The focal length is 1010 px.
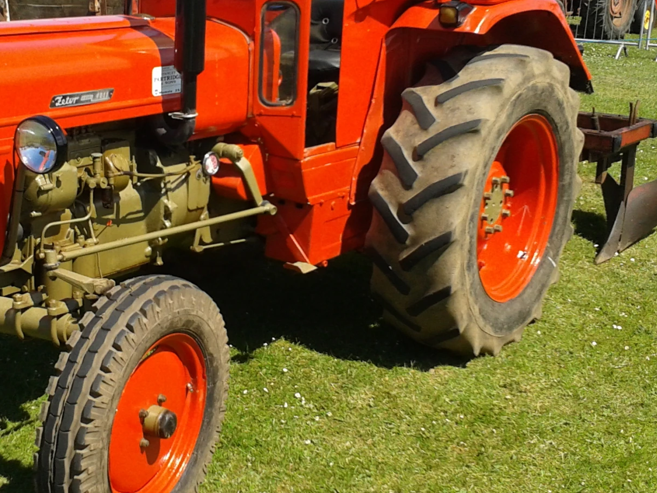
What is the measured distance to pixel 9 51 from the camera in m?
3.18

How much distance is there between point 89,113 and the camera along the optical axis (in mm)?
3382

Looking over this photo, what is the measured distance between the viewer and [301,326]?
16.3 ft

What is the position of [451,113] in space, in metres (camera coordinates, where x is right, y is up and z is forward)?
(0.50, 0.54, 4.18)

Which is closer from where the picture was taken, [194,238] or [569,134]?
[194,238]

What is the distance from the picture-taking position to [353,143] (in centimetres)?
427

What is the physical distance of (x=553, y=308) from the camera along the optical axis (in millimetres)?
5329

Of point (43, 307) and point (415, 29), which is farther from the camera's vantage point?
point (415, 29)

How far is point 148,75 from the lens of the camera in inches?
141

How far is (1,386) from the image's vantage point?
4.18 m

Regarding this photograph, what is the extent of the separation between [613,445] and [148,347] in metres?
1.99

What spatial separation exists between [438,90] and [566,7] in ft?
40.8

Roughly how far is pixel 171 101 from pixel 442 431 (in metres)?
1.69

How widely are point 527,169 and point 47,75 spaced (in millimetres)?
2702

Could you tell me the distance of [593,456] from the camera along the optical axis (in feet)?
13.1

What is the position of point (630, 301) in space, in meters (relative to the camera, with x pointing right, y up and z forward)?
(1.58, -0.29, 5.48)

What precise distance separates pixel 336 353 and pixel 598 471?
1294 millimetres

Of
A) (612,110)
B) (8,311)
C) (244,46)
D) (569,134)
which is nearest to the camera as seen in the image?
(8,311)

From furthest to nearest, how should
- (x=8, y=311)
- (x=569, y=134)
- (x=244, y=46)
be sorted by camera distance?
(x=569, y=134) > (x=244, y=46) > (x=8, y=311)

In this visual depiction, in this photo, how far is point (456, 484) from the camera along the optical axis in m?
3.75

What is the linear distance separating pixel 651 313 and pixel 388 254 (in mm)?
1828

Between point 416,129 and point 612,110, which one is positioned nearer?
point 416,129

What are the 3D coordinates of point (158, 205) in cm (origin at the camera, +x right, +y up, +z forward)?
(-66, 16, 384)
